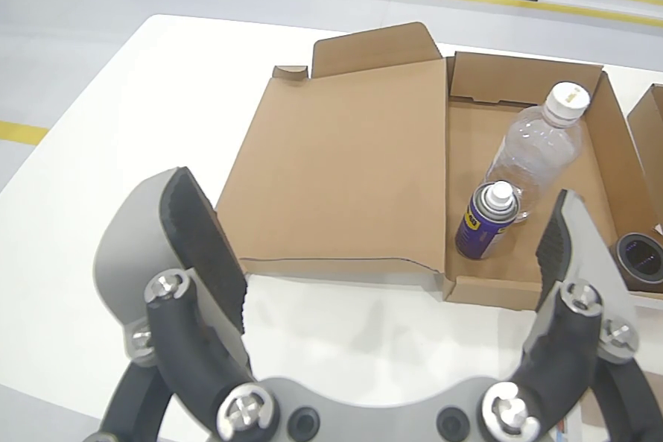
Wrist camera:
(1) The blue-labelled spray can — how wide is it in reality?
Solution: That'd be about 4.0 cm.
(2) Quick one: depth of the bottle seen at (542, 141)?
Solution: Roughly 31.4 cm.
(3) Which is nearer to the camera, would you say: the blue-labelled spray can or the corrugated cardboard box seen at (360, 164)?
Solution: The blue-labelled spray can, I think.
